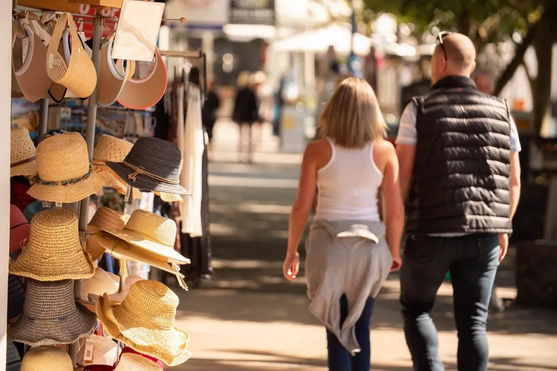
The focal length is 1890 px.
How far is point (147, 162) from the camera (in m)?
7.94
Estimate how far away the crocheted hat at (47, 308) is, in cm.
773.0
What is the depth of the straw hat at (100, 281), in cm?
899.2
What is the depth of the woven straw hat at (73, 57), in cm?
802.3
